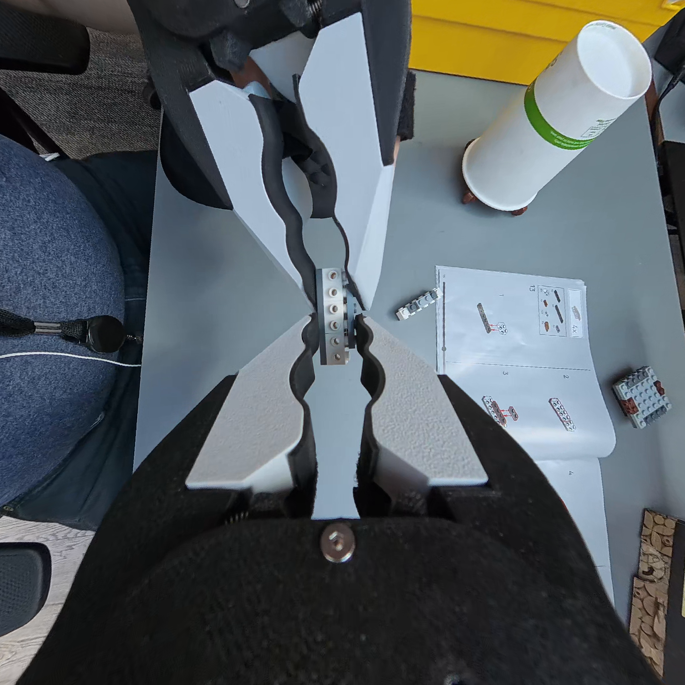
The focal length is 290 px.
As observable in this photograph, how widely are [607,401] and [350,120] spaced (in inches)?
14.82

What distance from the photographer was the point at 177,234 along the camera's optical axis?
0.843ft

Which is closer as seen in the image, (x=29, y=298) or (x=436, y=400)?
(x=436, y=400)

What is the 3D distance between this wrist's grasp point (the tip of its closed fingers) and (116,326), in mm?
211

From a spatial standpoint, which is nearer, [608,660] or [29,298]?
[608,660]

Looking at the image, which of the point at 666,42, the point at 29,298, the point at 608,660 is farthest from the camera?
the point at 666,42

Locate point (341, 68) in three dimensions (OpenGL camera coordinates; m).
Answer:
(0.000, 0.088, -0.093)

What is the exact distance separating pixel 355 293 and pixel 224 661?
0.397 feet

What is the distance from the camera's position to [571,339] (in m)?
0.310

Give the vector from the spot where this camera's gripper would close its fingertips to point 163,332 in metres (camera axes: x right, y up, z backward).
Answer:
(-0.150, -0.005, -0.092)

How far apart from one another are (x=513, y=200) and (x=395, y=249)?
0.129 m

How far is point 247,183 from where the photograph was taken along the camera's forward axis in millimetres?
119

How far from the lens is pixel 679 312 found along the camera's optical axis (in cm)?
34.1

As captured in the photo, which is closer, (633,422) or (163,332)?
(163,332)

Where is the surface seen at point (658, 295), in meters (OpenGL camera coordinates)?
(0.373, 0.056, -0.339)

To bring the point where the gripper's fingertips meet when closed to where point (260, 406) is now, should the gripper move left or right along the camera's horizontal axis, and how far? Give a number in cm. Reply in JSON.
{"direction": "left", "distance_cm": 2.2}

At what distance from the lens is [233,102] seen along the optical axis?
105 mm

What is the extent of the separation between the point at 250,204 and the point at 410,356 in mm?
92

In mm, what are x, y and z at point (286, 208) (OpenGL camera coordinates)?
(-25, 60, -128)

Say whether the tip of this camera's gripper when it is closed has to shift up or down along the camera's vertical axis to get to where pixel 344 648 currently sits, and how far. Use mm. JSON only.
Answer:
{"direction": "down", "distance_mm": 55}

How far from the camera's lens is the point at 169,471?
66mm

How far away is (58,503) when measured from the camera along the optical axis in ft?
0.972

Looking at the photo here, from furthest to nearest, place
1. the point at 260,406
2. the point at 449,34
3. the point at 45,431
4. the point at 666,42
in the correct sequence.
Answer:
the point at 666,42, the point at 449,34, the point at 45,431, the point at 260,406

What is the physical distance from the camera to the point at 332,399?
261 mm

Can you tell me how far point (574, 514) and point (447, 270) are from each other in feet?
0.898

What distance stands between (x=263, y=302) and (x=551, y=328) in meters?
0.301

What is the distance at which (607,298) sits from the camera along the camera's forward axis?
326 millimetres
